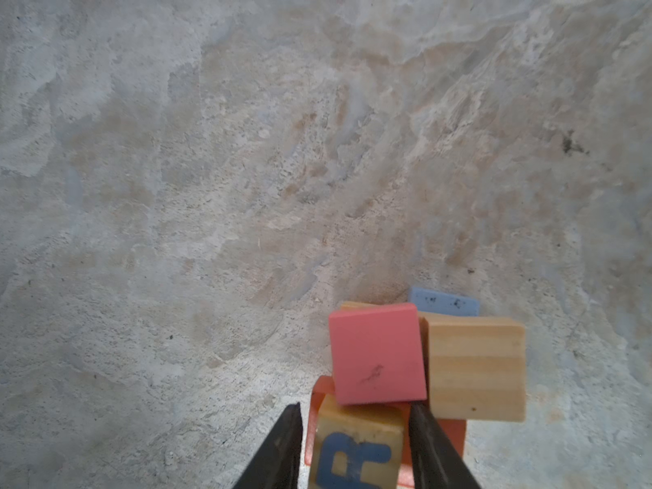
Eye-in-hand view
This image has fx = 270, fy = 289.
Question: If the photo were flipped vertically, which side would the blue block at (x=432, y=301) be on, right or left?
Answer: right

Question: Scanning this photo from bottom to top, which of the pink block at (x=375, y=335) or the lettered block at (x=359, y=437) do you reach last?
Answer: the pink block

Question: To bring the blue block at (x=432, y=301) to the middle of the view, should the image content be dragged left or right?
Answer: left

